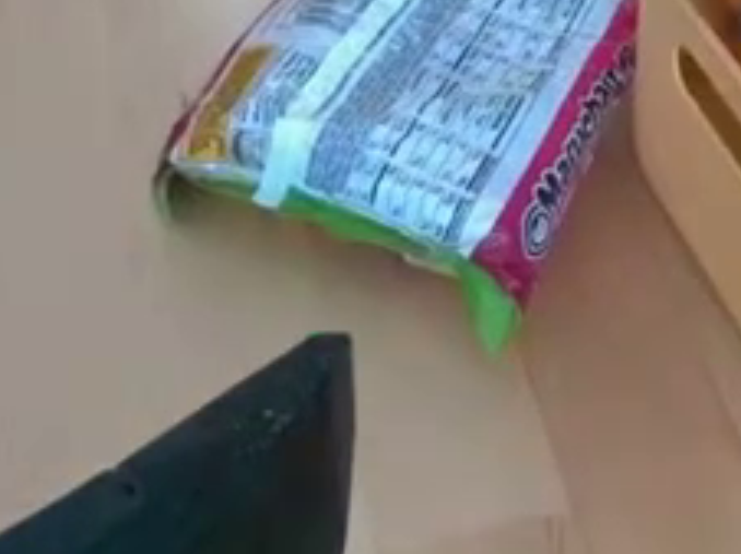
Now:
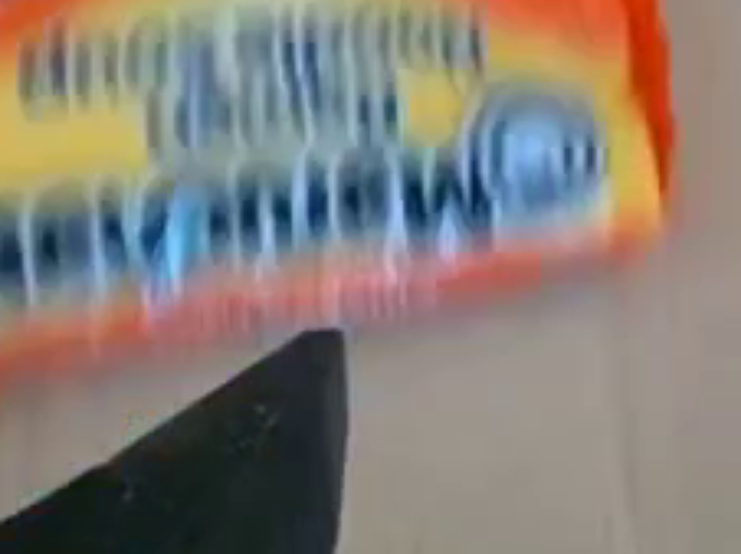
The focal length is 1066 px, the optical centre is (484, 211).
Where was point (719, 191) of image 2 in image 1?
[45, 100]
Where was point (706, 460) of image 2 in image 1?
[2, 229]
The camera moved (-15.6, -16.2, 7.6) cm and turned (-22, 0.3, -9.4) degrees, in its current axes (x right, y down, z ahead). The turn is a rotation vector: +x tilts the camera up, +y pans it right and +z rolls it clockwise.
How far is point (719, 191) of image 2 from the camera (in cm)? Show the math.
Same point in image 1: (45, 100)
Lens distortion: small
Without the rotation = (45, 100) rotated by (22, -0.3, 9.4) degrees = (40, -440)
Parallax in x = 40 − 719 = -679 px
Pixels from centre = 40 − 484 = -444 px
Depth = (focal length × move right − pixels from centre × move ahead) ÷ parallax = (1066 × (-15.6) − (-444) × 7.6) ÷ (-679) = (-16629.6 − (-3374.4)) ÷ (-679) = -13255.2 ÷ (-679) = 19.5 cm
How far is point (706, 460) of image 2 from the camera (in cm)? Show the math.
Same point in image 1: (2, 229)
Lens distortion: small
Without the rotation = (2, 229) rotated by (22, -0.3, 9.4) degrees = (-7, -288)
Parallax in y = -288 − 460 = -748 px
Pixels from centre = -288 − 211 = -499 px
Depth = (focal length × move down − pixels from centre × move ahead) ÷ parallax = (1066 × (-16.2) − (-499) × 7.6) ÷ (-748) = (-17269.2 − (-3792.4)) ÷ (-748) = -13476.8 ÷ (-748) = 18.0 cm
